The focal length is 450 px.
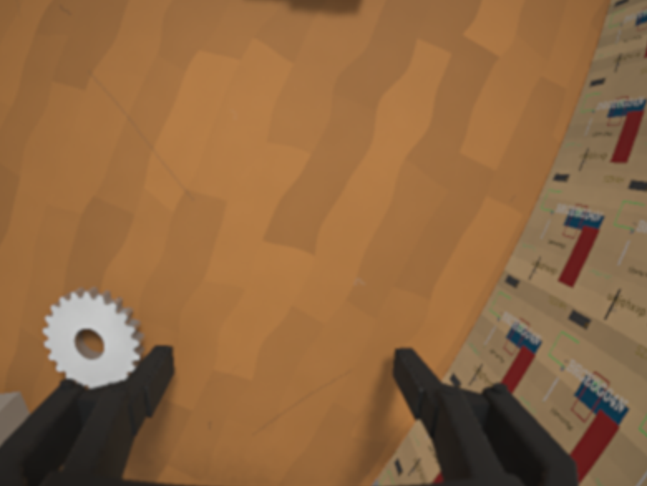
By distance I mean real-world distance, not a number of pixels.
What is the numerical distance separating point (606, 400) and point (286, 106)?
1.621 ft

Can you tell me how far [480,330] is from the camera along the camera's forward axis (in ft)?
2.49

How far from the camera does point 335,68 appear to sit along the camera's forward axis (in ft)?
0.45

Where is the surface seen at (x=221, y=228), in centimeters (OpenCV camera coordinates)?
(-3.3, -0.5, 14.3)

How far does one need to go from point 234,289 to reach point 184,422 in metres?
0.06

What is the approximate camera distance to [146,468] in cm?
15.6

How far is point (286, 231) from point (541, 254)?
654 mm

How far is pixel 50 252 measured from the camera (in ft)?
0.46

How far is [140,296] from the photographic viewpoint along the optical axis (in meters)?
0.14

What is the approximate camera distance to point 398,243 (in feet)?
0.49

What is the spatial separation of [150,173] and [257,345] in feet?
0.23

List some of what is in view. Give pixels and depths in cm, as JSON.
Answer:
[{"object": "gear", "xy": [108, 324], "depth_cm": 13.8}]

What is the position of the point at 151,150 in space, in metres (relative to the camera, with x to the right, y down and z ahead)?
(-0.056, -0.031, 0.137)

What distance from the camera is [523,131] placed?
0.481 feet

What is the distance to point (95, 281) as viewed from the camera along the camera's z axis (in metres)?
0.14
